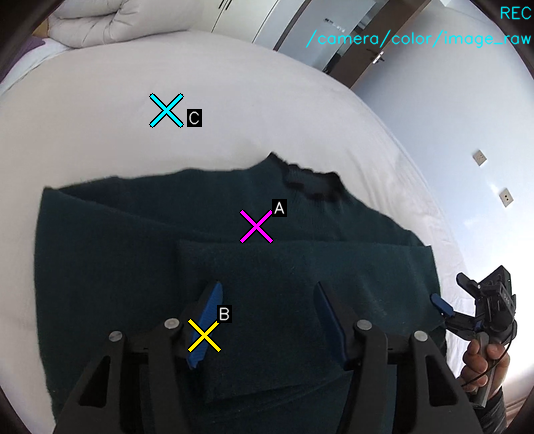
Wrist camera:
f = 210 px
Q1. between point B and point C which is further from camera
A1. Point C.

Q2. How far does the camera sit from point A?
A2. 6.3 inches.

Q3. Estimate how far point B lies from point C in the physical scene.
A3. 9.9 inches.

